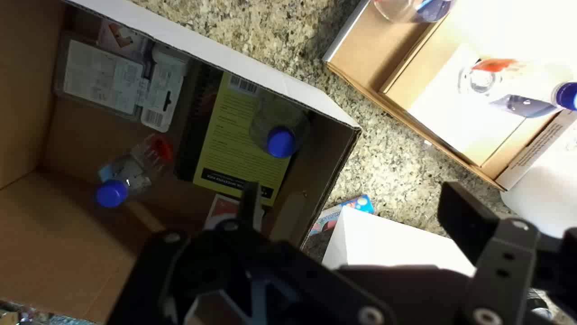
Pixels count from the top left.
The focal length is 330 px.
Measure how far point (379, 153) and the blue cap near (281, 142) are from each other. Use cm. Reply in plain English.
The direct distance between point (379, 153) and the blue cap near (281, 142) works out to 30.5 cm.
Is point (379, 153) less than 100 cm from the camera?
yep
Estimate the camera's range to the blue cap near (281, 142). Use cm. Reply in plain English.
The distance from the camera to the blue cap near (281, 142) is 33.3 cm.
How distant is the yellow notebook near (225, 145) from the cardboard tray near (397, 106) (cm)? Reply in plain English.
The direct distance between the cardboard tray near (397, 106) and the yellow notebook near (225, 145) works out to 28.5 cm.
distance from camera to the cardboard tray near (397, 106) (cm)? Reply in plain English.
From where the picture was taken, the cardboard tray near (397, 106) is about 53.9 cm away.
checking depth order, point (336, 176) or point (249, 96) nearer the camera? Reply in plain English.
In the depth comparison of point (336, 176) and point (249, 96), the closer one is point (336, 176).
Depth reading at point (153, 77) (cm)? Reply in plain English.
The distance from the camera to point (153, 77) is 49.6 cm.
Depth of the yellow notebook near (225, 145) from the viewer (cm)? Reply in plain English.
From the lens, the yellow notebook near (225, 145) is about 52.4 cm away.
